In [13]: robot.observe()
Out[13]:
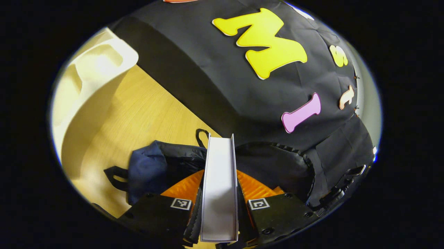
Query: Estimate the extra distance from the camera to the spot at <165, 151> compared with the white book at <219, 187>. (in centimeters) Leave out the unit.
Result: 13.8
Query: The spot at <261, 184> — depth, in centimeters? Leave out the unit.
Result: 9.6
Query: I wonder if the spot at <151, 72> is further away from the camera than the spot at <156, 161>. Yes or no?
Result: Yes
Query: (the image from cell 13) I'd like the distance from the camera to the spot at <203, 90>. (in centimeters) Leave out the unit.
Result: 43.3
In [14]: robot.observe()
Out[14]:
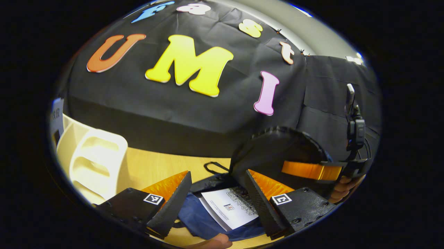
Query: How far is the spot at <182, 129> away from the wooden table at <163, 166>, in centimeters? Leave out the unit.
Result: 20.5
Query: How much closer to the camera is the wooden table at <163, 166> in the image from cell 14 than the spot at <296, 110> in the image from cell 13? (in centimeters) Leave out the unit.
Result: 10.7
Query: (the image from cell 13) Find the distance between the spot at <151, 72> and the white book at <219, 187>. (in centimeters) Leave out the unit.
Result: 48.2
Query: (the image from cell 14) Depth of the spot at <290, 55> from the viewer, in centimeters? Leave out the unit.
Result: 56.1
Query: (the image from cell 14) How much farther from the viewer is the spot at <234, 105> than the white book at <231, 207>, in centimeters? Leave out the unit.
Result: 33.2
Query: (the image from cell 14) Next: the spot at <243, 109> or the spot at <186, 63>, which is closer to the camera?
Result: spot at <186, 63>
